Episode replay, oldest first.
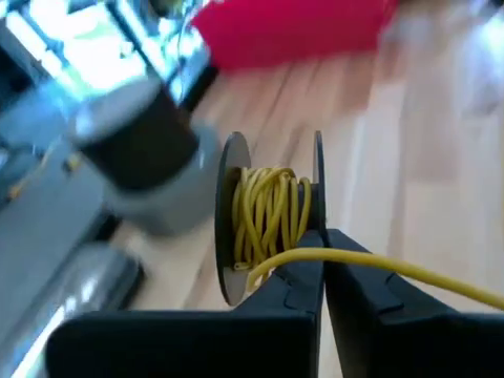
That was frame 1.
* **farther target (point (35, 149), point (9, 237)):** point (35, 149)
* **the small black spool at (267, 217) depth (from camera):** 0.4 feet
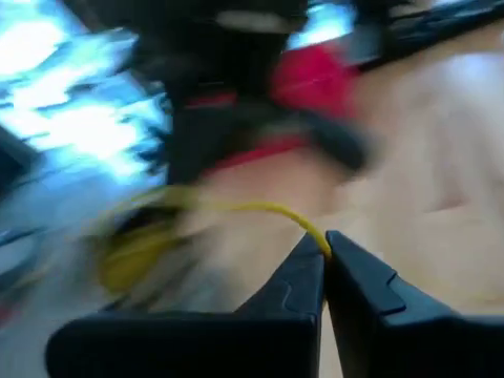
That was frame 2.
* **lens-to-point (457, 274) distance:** 0.9 feet
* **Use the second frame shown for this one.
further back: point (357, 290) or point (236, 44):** point (236, 44)
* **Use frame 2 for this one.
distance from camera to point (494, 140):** 1.1 feet
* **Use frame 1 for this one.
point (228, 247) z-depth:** 0.4 feet
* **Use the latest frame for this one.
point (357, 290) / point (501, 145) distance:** 1.2 feet
